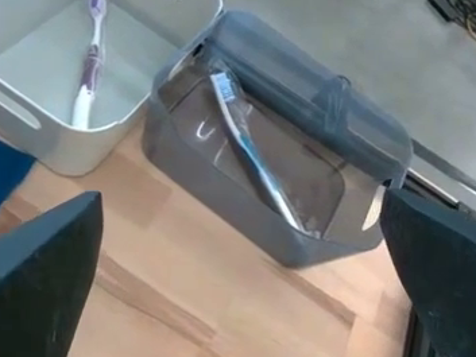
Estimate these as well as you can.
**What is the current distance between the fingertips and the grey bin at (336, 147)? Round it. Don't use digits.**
Thirty-three centimetres

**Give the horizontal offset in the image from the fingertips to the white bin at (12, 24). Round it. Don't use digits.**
Left seventeen centimetres

